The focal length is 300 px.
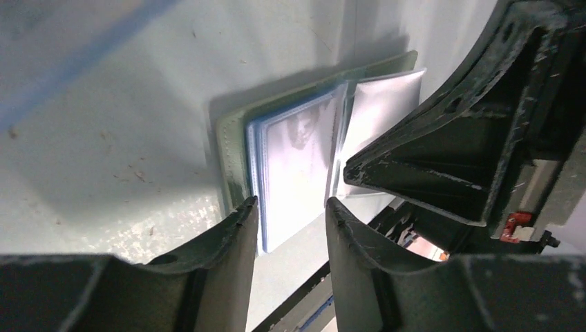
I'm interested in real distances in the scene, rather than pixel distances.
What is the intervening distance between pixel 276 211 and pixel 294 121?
57 mm

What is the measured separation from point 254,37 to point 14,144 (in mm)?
86

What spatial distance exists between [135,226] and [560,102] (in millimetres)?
174

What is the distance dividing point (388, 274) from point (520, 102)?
98 millimetres

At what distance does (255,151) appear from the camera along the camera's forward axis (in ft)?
0.462

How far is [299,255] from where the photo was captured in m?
0.241

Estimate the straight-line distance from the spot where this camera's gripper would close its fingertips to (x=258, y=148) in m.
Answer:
0.033

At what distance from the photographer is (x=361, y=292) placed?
0.254 feet

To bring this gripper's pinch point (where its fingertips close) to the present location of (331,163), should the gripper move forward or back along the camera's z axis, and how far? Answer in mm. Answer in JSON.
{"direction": "forward", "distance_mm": 44}

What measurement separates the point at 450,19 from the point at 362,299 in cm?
25.3

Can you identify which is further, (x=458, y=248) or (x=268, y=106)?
(x=458, y=248)

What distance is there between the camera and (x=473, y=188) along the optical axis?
148mm

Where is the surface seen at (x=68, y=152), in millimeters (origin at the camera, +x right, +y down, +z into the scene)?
(-70, -4, 91)

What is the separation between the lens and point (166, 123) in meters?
0.110

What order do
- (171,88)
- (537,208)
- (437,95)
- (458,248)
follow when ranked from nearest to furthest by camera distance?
(171,88) < (537,208) < (437,95) < (458,248)

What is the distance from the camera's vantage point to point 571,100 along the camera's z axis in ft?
0.366

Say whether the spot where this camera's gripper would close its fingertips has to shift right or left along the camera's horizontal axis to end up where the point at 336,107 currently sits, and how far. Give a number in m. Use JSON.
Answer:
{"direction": "right", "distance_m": 0.025}

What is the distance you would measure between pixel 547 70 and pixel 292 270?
20.6cm

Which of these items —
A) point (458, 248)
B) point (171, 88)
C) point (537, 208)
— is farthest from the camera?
point (458, 248)

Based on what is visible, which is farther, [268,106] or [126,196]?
[268,106]

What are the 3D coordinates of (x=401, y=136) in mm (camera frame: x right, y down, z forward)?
(55, -16, 155)

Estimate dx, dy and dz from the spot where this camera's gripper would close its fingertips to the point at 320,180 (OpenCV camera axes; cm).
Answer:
(1.8, -1.0, 4.4)

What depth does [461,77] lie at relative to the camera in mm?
139

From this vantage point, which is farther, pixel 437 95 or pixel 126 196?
pixel 437 95

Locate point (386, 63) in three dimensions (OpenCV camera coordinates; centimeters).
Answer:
(6.2, -7.0, 20.1)

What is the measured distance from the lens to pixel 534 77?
104 mm

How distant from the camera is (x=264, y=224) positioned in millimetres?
173
